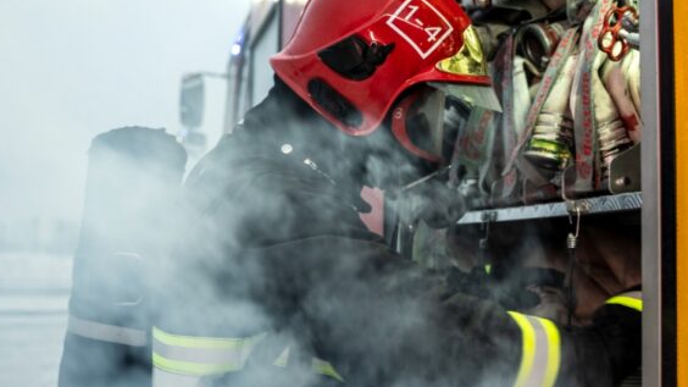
Q: Checking: how far is the firefighter seen at x=326, y=256 from my camera right now? Round it.
A: about 1.3 meters
Q: Depth estimate for the black equipment bag seen at x=112, y=314, please. Round it.
A: about 1.5 meters
Q: What's the as-the-crow-flies distance from the black equipment bag seen at x=112, y=314 to the firefighter's dark jacket seen at x=353, y=278? Round it.
A: about 0.4 meters
